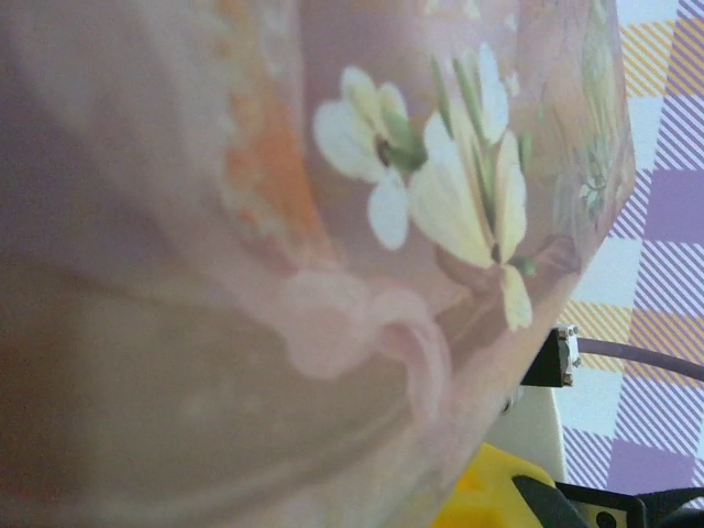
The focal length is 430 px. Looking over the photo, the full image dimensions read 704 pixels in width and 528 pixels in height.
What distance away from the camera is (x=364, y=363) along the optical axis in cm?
5.6

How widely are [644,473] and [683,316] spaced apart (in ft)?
0.662

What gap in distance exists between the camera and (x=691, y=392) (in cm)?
52.0

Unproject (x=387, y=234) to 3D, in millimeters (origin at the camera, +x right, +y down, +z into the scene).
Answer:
(6, -4, 60)

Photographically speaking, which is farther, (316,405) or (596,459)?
(596,459)

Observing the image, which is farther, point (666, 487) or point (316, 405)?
point (666, 487)

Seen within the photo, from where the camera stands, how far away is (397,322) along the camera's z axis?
0.197 feet

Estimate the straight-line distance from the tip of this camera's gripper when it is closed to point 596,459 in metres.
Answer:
0.616

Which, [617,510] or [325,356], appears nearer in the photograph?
[325,356]

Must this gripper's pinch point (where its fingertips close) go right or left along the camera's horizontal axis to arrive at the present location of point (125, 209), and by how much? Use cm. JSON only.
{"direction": "left", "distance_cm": 2.1}

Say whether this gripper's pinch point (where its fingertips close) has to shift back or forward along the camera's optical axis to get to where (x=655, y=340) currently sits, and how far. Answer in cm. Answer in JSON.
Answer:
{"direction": "forward", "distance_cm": 45.1}

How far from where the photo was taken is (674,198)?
1.728 ft

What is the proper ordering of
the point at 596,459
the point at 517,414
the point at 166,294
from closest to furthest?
1. the point at 166,294
2. the point at 517,414
3. the point at 596,459

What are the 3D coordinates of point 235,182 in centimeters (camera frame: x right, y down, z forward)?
(-1.2, -0.9, 4.7)

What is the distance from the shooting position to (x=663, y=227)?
0.533m

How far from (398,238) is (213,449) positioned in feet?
0.116

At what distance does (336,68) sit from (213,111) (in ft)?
0.061

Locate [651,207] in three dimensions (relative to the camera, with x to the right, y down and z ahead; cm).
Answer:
(38.5, -7.3, 53.7)

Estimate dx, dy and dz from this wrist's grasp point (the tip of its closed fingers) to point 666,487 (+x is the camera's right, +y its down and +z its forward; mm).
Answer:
(386, 233, 424)

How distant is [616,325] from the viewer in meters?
0.560

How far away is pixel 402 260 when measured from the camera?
2.42 inches

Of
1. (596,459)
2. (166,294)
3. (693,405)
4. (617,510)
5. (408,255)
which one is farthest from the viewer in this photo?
(596,459)

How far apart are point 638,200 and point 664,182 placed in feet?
0.114

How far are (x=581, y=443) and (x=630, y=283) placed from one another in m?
0.225

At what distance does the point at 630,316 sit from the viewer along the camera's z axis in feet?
1.815

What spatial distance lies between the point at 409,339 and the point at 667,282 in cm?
61.6

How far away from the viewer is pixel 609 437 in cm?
55.8
